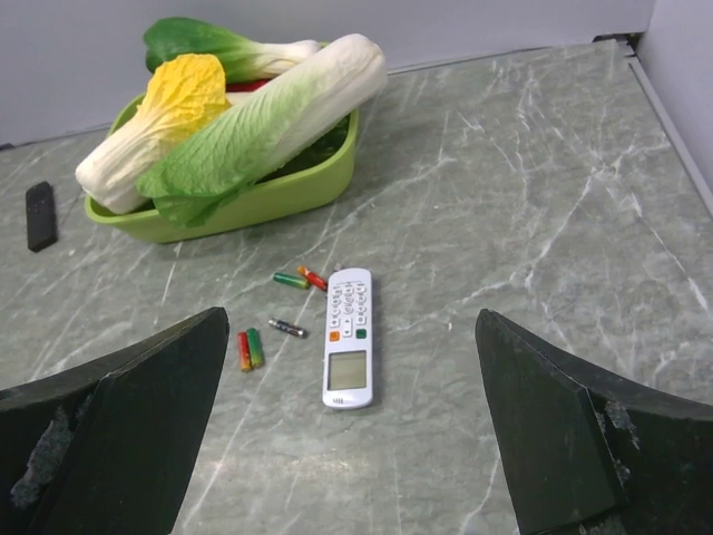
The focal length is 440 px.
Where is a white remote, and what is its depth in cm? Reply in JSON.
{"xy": [348, 385], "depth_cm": 39.5}
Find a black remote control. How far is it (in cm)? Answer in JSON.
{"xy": [40, 195], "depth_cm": 70.0}
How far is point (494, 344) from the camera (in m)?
0.128
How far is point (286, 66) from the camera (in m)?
0.585
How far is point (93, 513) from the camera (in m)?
0.080
